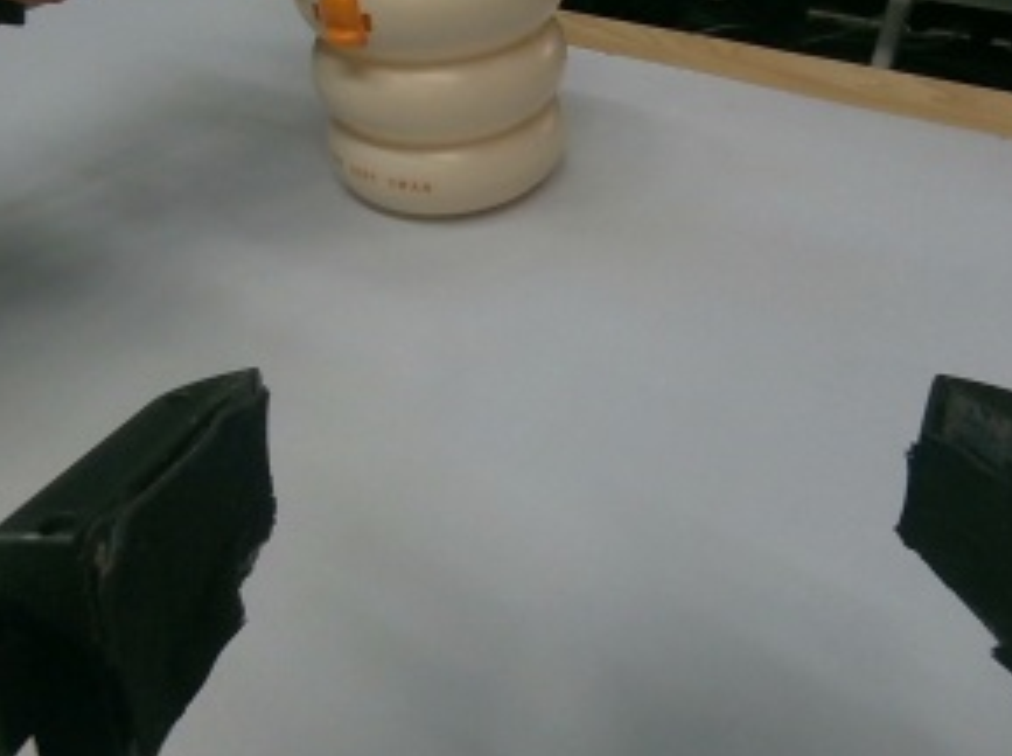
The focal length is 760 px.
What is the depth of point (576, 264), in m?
0.289
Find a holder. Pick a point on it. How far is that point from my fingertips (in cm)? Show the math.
Where the fingertips would meet: pixel (569, 415), depth: about 11.2 cm
Holder: pixel (446, 92), depth: about 27.0 cm
Ahead = object depth - fingertip depth = 27.0 - 11.2 = 15.8 cm
Right of the fingertips: about -3.1 cm
Down from the fingertips: about -10.5 cm
Straight-line distance = sqrt(ahead^2 + right^2 + down^2) = sqrt(15.8^2 + (-3.1)^2 + (-10.5)^2) = 19.2 cm
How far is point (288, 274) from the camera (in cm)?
29.2
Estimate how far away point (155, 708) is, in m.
0.068
